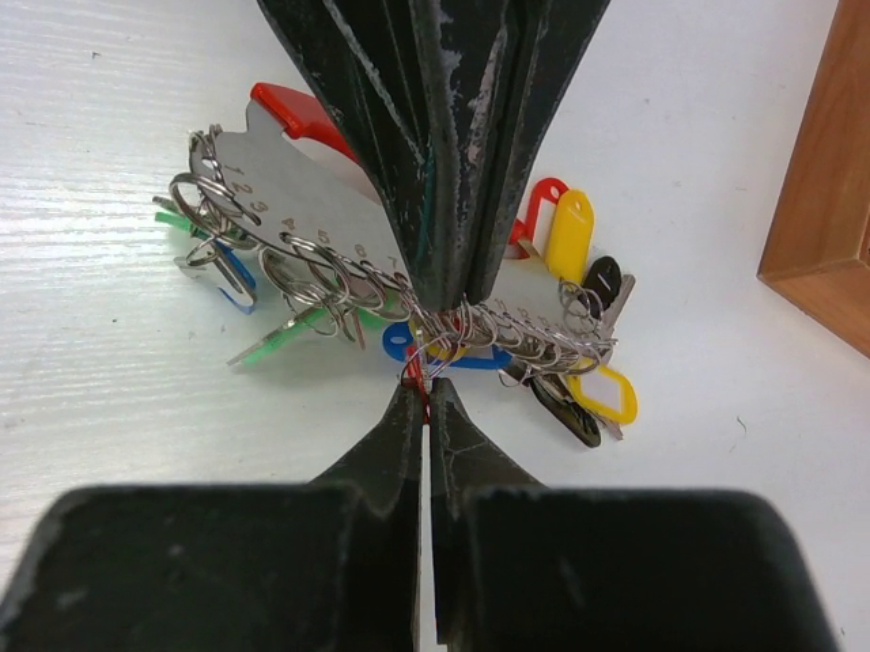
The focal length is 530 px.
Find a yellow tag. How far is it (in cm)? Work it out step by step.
Pixel: (568, 241)
Opposite edges: (551, 230), (590, 239)
Size in the image = sqrt((590 - 551)^2 + (239 - 230)^2) = 40 px
Real size: about 1.8 cm
Distance = focal length * real size / size in the image = 530 * 1.8 / 40 = 23.9 cm
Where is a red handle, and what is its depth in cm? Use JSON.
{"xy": [294, 109], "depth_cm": 15.5}
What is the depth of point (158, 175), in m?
0.178
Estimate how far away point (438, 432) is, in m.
0.102
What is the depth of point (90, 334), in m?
0.167
